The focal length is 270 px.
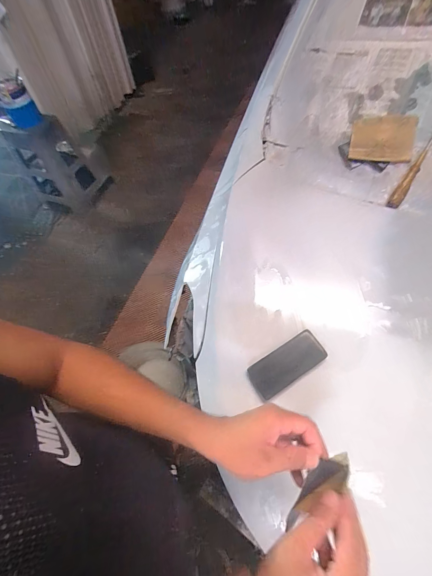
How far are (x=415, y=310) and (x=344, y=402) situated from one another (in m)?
0.217

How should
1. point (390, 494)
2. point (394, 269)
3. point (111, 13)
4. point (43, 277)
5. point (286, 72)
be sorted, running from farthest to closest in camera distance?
point (111, 13) → point (43, 277) → point (286, 72) → point (394, 269) → point (390, 494)

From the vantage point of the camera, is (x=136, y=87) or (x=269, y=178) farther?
(x=136, y=87)

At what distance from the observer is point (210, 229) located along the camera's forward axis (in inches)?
29.17

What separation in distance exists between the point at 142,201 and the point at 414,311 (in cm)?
184.7

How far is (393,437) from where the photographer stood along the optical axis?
18.13 inches

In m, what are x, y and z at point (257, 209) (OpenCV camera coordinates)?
(0.100, -0.188, 0.645)

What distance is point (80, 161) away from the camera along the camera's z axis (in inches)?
66.36

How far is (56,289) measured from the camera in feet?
5.621

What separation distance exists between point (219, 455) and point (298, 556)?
105 mm

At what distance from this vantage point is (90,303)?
1.661 meters

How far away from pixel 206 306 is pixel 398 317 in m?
0.394

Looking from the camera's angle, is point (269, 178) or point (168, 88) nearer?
point (269, 178)

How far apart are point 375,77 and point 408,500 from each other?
0.868m

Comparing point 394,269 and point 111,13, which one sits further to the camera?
point 111,13

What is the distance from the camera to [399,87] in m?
0.620

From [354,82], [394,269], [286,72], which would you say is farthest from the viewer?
[286,72]

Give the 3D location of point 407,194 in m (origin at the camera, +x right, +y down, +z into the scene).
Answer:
(0.437, -0.214, 0.611)

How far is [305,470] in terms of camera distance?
0.961 ft

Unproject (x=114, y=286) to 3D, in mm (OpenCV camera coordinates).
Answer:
(-647, -12, 1701)

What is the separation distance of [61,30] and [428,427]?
9.649ft

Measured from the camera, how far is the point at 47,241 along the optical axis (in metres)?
1.748

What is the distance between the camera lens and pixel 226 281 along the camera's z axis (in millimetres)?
640
